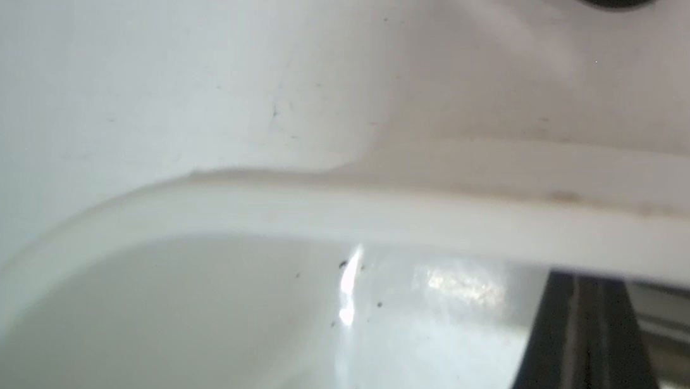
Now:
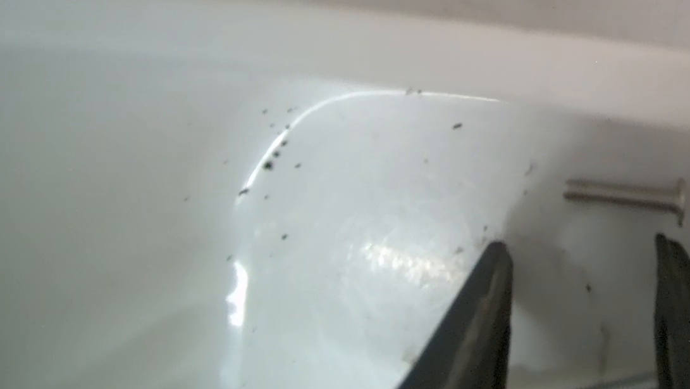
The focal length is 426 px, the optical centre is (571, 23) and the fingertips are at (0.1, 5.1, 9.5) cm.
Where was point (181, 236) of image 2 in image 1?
[294, 308]
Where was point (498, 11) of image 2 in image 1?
[564, 91]
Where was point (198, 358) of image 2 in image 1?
out of view
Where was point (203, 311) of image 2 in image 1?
[316, 367]
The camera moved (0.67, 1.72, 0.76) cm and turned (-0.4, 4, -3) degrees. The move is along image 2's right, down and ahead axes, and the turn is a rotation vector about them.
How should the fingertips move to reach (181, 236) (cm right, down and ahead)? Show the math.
In image 1: (294, 308)
Lens distortion: small, but non-square pixels can throw off triangulation
Depth by eye ≈ 9.2 cm
Right of the camera ≈ -8.4 cm
Down from the camera ≈ 4.3 cm
From the fingertips = (right, down, depth) - fingertips = (-8.4, 4.3, 9.2) - (0.1, 5.1, 9.5) = (-8.5, -0.8, -0.3) cm
Is that point where the fingertips would close? no
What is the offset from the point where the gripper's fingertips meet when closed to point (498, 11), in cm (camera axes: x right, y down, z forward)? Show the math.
In image 1: (564, 91)
Lens distortion: small, but non-square pixels can throw off triangulation
Depth by eye ≈ 9.9 cm
Right of the camera = (x - centre x) * depth / focal length = (498 - 571) * 9.9 / 426 = -1.7 cm
Down from the camera = (y - centre y) * depth / focal length = (11 - 23) * 9.9 / 426 = -0.3 cm
From the fingertips = (right, down, depth) - fingertips = (-1.7, -0.3, 9.9) - (0.1, 5.1, 9.5) = (-1.8, -5.4, 0.4) cm
Is that point where the fingertips would close? no
